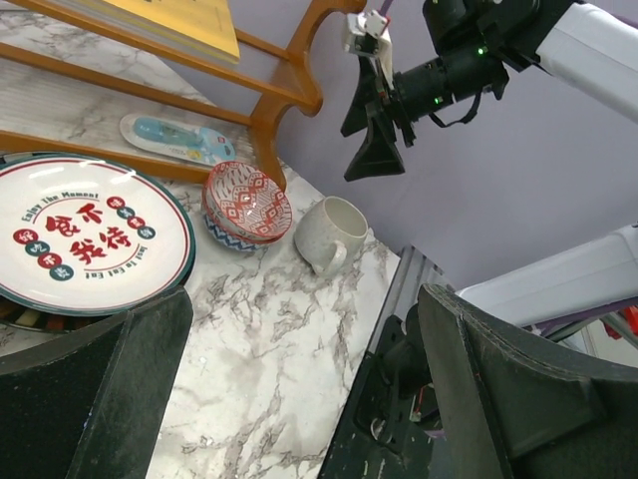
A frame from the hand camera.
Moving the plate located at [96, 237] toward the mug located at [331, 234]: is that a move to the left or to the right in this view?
Right.
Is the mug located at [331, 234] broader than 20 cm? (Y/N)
N.
